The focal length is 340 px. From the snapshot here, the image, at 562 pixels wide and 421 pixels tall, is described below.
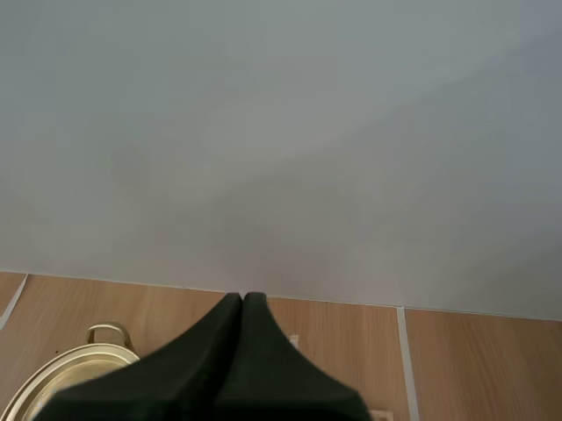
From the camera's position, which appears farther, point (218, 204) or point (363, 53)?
point (218, 204)

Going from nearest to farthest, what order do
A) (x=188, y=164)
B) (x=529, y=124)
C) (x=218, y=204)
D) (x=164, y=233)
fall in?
1. (x=529, y=124)
2. (x=188, y=164)
3. (x=218, y=204)
4. (x=164, y=233)

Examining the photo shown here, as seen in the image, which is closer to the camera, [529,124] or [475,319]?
[529,124]

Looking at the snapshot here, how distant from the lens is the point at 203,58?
23.9 cm

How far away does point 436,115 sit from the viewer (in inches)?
10.24

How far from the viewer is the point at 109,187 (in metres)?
0.366

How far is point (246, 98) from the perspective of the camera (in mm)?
263

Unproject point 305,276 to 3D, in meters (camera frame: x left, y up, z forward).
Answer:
(-0.031, -0.090, 0.489)

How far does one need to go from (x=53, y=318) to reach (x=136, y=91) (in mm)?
439

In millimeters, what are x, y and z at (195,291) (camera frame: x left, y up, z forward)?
(144, -128, 558)

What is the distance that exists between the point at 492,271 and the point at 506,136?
0.231m

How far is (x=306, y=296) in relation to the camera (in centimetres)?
54.2

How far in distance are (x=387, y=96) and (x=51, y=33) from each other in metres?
0.242

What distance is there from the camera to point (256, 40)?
0.742 ft

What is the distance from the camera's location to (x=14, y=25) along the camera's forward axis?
232 millimetres

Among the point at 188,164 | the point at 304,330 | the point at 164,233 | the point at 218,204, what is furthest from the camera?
the point at 304,330

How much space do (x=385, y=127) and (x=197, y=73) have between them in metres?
0.151

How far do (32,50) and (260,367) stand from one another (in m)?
0.294

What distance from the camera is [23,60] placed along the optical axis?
0.830 ft

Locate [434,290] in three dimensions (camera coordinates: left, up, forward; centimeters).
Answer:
(-21.7, -11.1, 48.7)

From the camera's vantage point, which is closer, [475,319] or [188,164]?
[188,164]

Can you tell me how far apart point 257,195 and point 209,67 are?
5.59 inches

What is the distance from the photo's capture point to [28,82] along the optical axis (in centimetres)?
26.7
